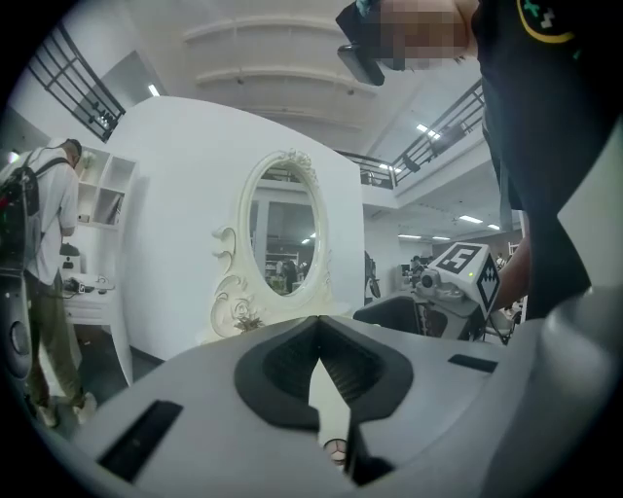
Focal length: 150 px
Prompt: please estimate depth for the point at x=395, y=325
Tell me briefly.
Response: Close to 19 centimetres.

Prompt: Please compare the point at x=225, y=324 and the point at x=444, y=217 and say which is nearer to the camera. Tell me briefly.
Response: The point at x=225, y=324 is nearer the lens.

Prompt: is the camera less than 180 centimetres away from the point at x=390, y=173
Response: No

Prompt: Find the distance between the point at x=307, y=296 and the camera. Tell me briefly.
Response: The point at x=307, y=296 sits about 67 centimetres away.

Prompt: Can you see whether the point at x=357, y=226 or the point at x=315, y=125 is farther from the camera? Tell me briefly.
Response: The point at x=315, y=125 lies farther out.

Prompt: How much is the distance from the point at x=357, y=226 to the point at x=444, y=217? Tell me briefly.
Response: That's roughly 454 centimetres.

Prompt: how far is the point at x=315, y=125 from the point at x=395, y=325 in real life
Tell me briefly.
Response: 573 centimetres or so.

